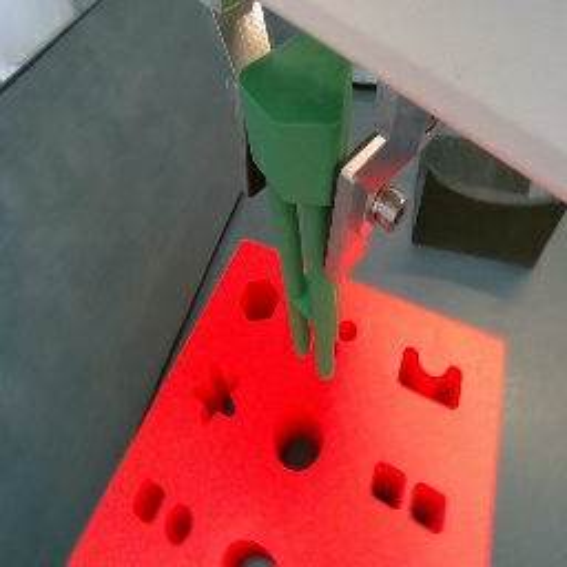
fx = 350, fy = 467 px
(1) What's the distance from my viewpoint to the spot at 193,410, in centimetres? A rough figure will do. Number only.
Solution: 26
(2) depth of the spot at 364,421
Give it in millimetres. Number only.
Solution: 241
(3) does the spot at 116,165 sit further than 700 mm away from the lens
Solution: No
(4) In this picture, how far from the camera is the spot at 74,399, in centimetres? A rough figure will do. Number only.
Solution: 27
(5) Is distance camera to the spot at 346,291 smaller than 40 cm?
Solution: Yes
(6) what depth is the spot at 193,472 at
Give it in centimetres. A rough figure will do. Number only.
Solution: 24
